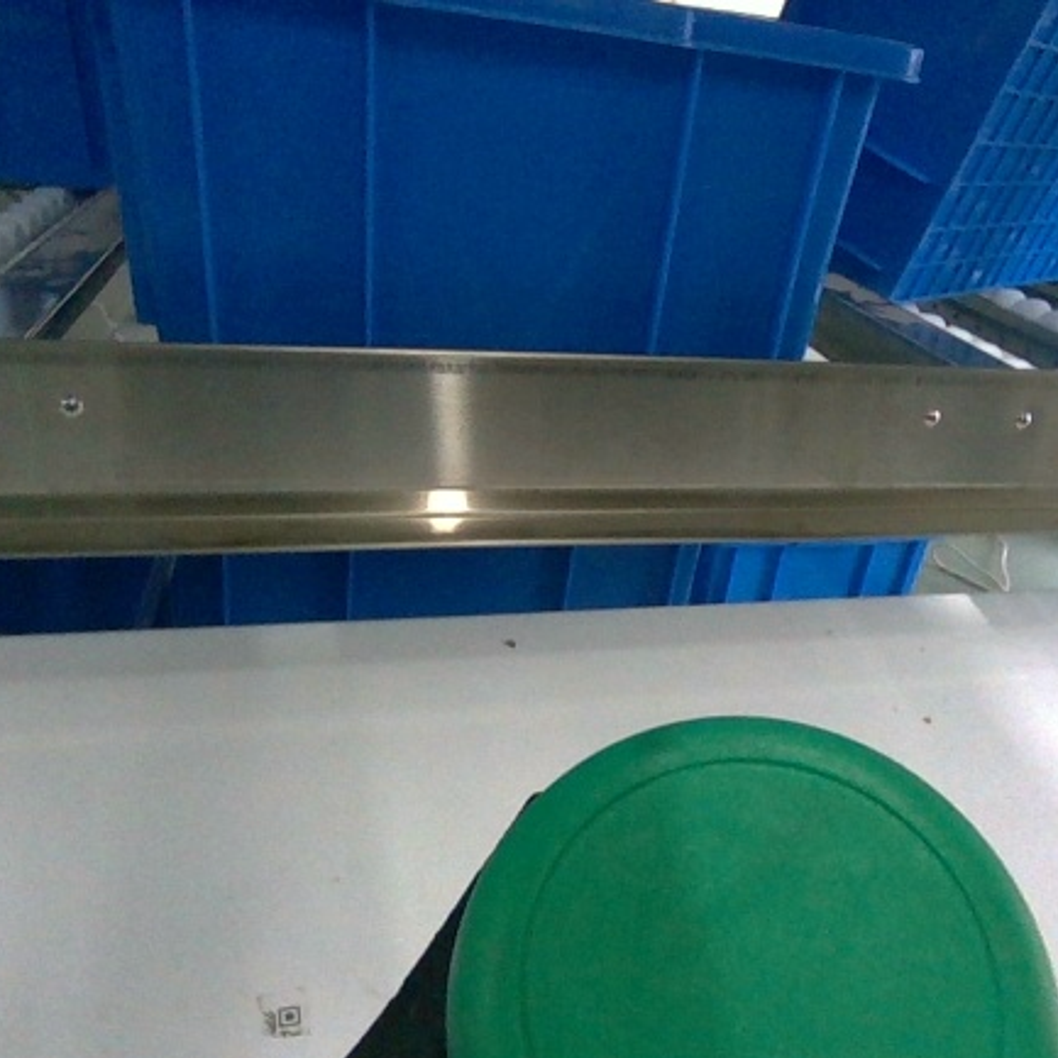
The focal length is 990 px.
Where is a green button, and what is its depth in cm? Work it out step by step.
Pixel: (744, 954)
Edges: (458, 945), (1042, 945)
Size in pixels = 1042 - 458 = 584 px
Physical size ≈ 4.0 cm
Distance from the camera = focal length * physical size / size in pixels = 990 * 4.0 / 584 = 6.8 cm
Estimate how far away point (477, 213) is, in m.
0.420
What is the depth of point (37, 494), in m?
0.416
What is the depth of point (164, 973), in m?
0.375
